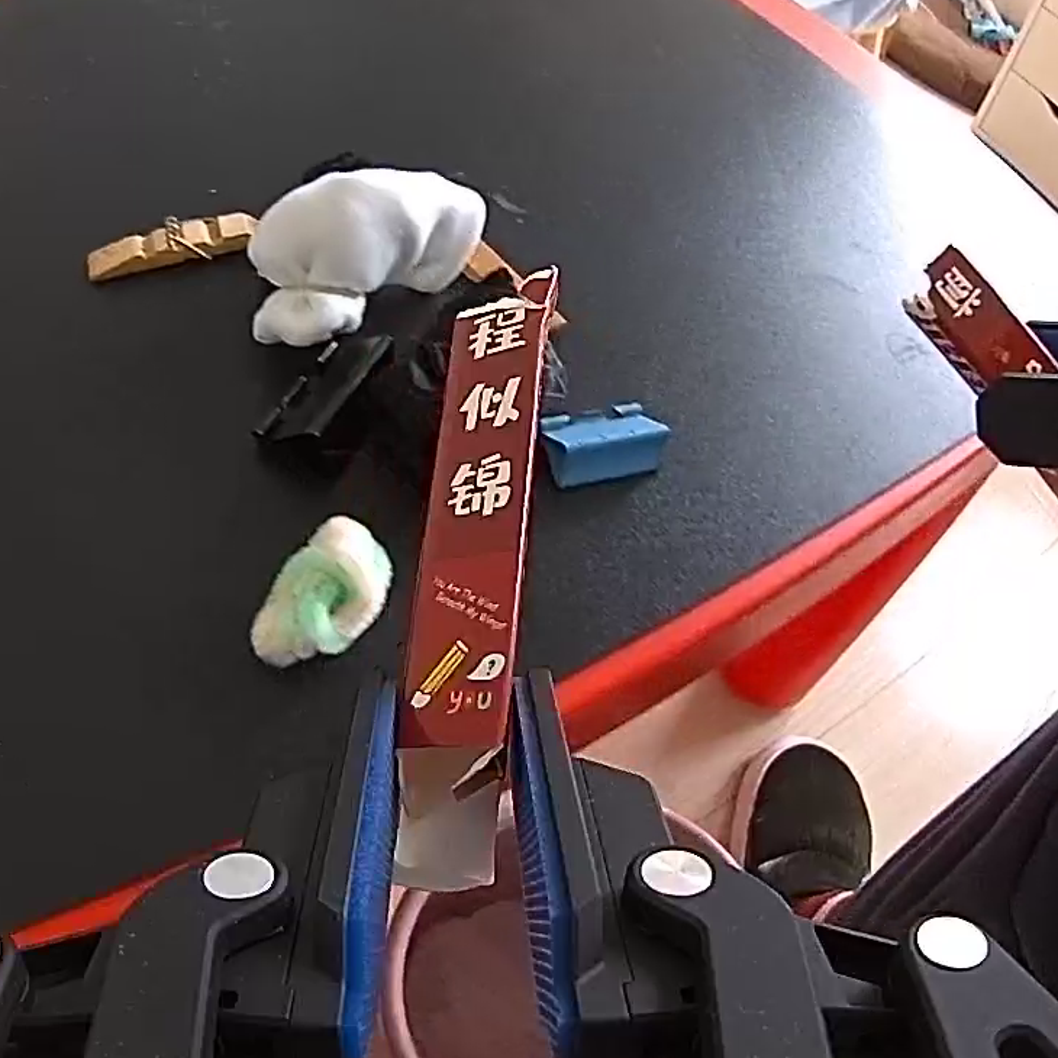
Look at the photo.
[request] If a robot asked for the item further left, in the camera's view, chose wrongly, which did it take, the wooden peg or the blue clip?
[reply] the blue clip
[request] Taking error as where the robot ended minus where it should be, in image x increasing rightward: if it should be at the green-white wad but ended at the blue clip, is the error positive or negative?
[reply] positive
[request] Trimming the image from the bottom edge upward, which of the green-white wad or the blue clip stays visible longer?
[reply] the blue clip
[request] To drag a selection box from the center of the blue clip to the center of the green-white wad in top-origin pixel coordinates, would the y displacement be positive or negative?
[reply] positive
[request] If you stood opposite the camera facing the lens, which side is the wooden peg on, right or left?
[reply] right
